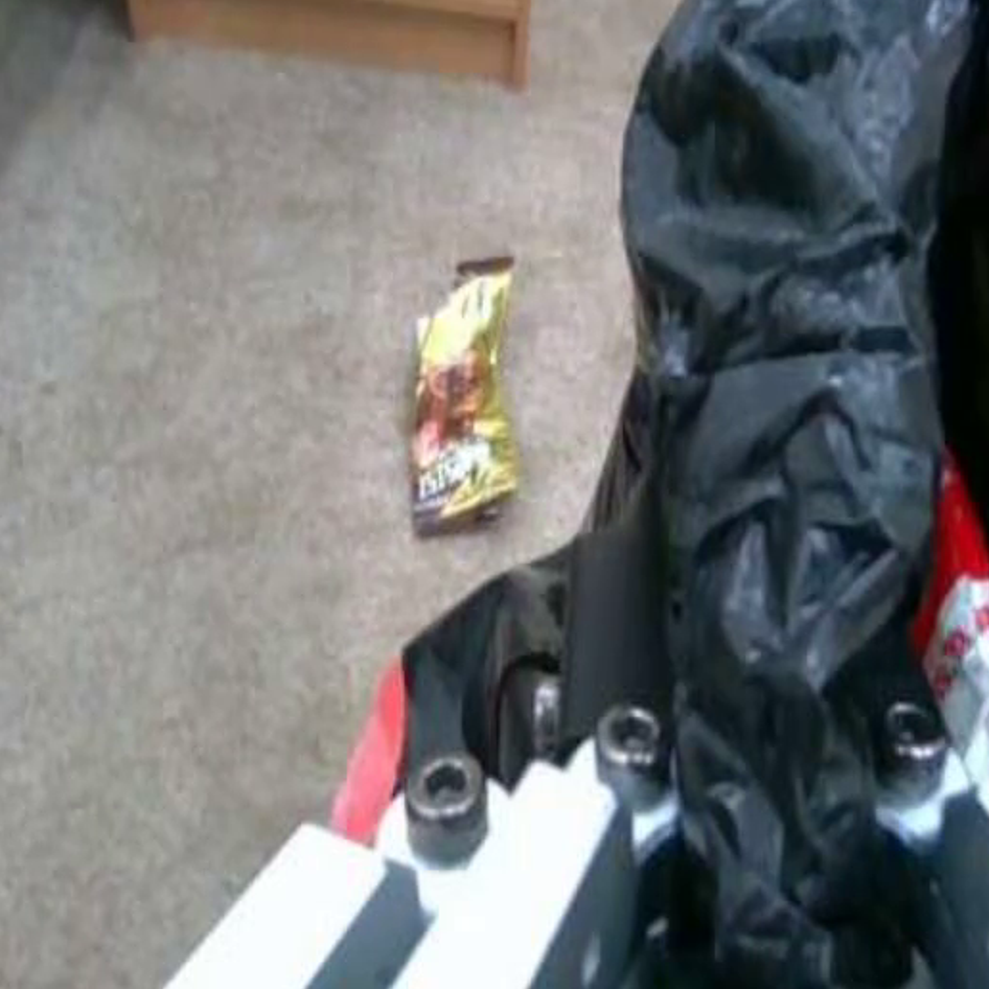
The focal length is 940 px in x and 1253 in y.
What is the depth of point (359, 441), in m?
0.67
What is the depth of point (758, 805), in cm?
9.2
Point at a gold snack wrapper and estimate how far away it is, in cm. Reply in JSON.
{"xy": [464, 399], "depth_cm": 68.2}
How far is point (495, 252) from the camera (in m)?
0.81
